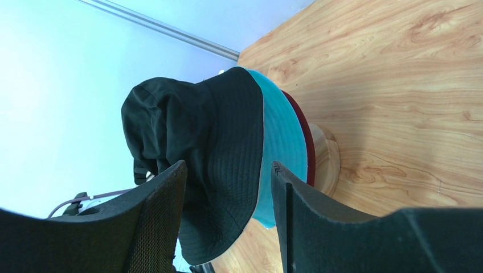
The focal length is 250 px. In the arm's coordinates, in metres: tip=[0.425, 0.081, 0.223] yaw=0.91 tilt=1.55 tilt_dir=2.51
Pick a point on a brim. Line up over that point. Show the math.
Brim: pixel (213, 224)
Where the gripper would land: (436, 220)
Offset right in the picture ≈ -0.139 m
Offset up in the picture ≈ 0.013 m
Picture right, in the arm's axes = (cos(yaw), sin(yaw)) = (cos(0.91), sin(0.91)) = (0.614, 0.790)
Picture up, in the arm's axes = (-sin(yaw), cos(yaw)) = (-0.790, 0.614)
Move = offset right × picture right + offset up × picture up = -0.139 × (0.614, 0.790) + 0.013 × (-0.790, 0.614) = (-0.096, -0.102) m
New position = tip + move = (0.425, 0.081) + (-0.096, -0.102) = (0.329, -0.021) m
Length of the move = √((-0.096)² + (-0.102)²) = 0.140 m
Already lined up (within 0.02 m)? 0.140 ≥ 0.02, so no
